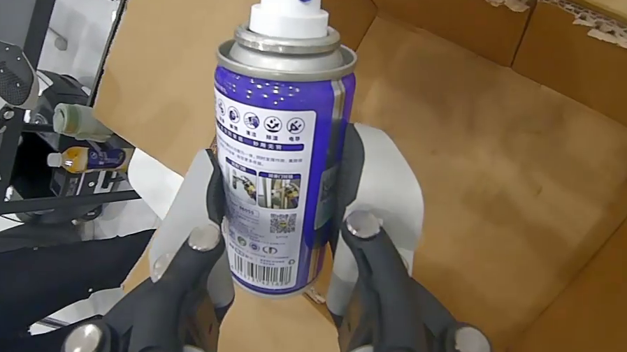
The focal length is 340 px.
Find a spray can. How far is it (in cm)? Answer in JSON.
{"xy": [282, 116], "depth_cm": 9.1}
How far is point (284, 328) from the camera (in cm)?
23.9
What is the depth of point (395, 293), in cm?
6.9
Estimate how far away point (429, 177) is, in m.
0.340
